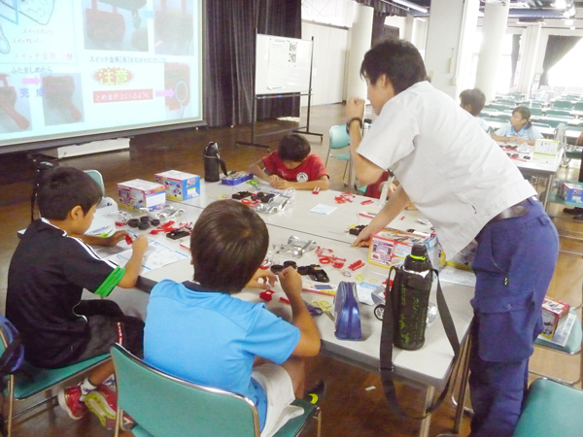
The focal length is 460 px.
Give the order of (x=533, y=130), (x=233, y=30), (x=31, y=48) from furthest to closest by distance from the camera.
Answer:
(x=233, y=30) > (x=533, y=130) > (x=31, y=48)

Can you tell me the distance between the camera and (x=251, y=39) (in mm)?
8109

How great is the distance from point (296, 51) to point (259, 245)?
6.49 meters

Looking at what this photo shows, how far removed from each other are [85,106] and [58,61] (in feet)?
1.28

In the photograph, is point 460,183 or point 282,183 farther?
point 282,183

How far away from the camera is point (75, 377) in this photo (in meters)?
1.44

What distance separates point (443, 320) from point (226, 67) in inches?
294

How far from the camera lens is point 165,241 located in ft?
5.81

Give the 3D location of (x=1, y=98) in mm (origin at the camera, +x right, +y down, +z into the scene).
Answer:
(-2127, -880, 3396)

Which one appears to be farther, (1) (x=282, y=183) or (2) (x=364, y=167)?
(1) (x=282, y=183)

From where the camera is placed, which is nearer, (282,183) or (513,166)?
(513,166)

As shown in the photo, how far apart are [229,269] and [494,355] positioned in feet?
2.68

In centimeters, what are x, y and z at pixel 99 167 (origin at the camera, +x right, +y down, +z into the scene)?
(-218, -58, 527)

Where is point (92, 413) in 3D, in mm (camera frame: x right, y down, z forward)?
(-742, 728, 1729)

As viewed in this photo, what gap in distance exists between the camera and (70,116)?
3.79 metres

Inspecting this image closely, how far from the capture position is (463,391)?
1.68 metres

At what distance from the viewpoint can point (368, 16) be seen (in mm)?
10883

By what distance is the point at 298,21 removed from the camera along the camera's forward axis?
887cm

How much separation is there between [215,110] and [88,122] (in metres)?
4.15

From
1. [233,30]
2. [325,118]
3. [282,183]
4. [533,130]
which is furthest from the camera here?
[325,118]

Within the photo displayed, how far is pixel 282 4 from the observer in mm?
8695

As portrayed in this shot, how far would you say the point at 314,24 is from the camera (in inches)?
415

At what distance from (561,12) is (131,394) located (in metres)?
13.1
